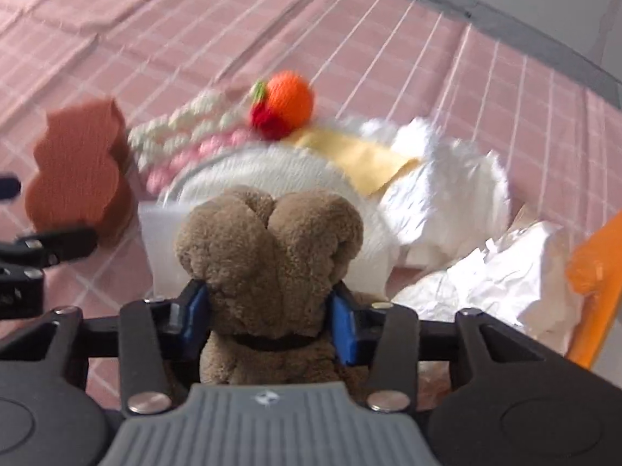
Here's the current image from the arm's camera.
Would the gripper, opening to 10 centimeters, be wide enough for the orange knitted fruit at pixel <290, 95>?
Yes
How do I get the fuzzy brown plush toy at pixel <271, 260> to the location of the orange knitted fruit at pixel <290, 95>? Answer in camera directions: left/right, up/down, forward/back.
Right by 1.5 centimeters, up by 9.3 centimeters, forward by 17.2 centimeters
